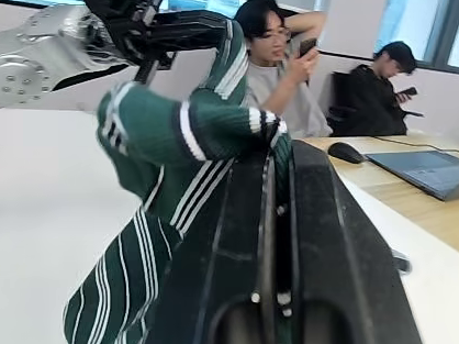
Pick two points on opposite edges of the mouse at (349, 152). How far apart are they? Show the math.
Physical size ~ 9.6 cm
Edges: (329, 146), (364, 158)
Size in pixels = sqrt((364 - 329)**2 + (158 - 146)**2) = 37 px
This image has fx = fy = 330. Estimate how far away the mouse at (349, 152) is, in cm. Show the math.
Distance = focal length * physical size / size in pixels = 330 * 9.6 / 37 = 85.6 cm
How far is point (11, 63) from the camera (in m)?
0.301
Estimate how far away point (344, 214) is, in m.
0.065
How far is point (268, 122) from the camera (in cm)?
8.1
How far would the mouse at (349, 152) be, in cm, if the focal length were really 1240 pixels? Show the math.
Distance = focal length * physical size / size in pixels = 1240 * 9.6 / 37 = 321.7 cm
